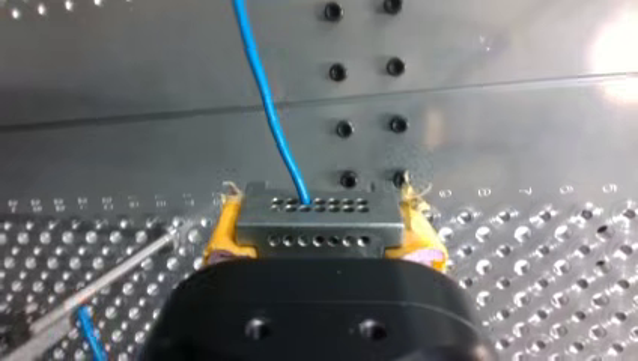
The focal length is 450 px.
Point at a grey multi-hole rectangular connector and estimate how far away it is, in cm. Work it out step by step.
Position in the image: (348, 226)
Opposite edges: (238, 220), (401, 220)
Size in pixels = 401 − 238 = 163 px
Physical size ≈ 4.1 cm
Distance from the camera = focal length × physical size ÷ size in pixels = 450 × 4.1 ÷ 163 = 11.3 cm
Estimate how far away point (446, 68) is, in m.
0.23
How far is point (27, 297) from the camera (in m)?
0.36
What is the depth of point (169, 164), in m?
0.29
